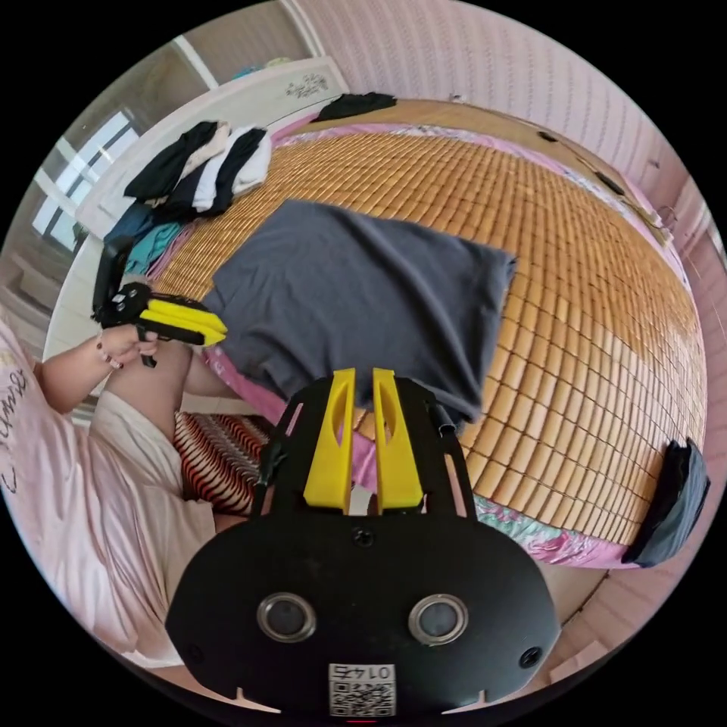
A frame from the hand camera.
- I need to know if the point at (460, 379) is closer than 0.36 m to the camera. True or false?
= true
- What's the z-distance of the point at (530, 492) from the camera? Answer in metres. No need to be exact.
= 0.18
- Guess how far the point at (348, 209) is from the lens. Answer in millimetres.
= 353
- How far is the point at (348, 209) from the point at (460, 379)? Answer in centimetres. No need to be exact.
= 38
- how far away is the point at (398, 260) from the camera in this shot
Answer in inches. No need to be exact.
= 11
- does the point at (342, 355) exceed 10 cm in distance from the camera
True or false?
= true
